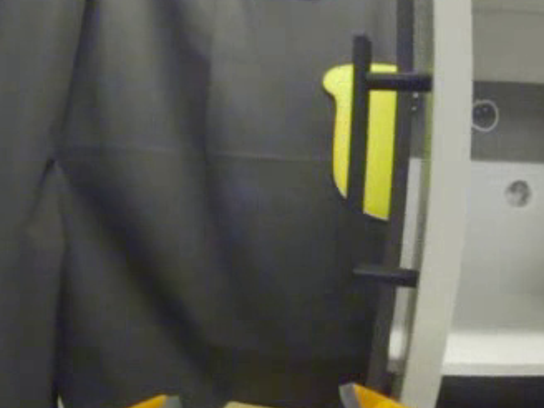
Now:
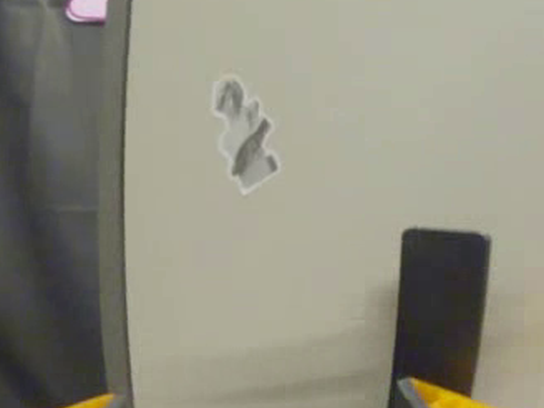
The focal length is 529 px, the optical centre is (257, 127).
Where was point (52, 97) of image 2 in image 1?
[231, 56]
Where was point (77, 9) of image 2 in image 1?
out of view
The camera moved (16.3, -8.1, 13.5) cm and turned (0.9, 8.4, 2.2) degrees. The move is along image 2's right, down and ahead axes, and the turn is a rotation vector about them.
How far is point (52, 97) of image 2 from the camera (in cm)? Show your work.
Same point in image 1: (231, 56)
Lens distortion: too large to triangulate
Estimated depth ≈ 93.6 cm
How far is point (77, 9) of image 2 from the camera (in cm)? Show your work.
Same point in image 1: out of view, so can't triangulate
Estimated depth ≈ 97.0 cm
